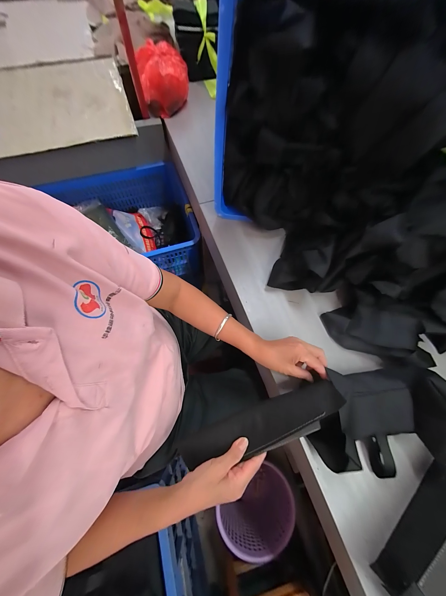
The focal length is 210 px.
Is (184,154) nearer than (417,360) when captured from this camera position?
No

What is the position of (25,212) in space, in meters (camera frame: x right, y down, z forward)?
(-0.172, -0.074, 0.182)

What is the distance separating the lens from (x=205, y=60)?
2.424 ft

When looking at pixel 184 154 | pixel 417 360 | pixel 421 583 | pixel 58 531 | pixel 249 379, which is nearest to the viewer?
pixel 58 531

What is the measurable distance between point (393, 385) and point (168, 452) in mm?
466

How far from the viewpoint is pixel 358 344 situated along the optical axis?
464 millimetres

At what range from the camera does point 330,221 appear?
1.603ft

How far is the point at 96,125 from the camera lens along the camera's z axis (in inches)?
26.16

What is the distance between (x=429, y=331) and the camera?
44.6 centimetres

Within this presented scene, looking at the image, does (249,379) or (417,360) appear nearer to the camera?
(417,360)

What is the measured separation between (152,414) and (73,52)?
131.7 cm

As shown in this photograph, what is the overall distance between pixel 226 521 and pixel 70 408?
3.129ft

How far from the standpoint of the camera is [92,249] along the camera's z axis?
9.18 inches

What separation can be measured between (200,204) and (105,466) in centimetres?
60.0

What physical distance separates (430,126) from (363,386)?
45.5 centimetres

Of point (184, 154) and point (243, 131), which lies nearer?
point (243, 131)

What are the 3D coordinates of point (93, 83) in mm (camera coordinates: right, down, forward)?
(-456, -750, 732)

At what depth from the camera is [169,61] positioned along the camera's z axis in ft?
2.12

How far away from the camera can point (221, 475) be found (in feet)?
1.03

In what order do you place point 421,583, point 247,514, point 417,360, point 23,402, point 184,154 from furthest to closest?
point 247,514
point 184,154
point 417,360
point 421,583
point 23,402

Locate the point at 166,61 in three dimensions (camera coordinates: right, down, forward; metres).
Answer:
(-0.174, -0.731, 0.647)

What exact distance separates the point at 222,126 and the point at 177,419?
0.61 meters

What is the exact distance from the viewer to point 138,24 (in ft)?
2.50
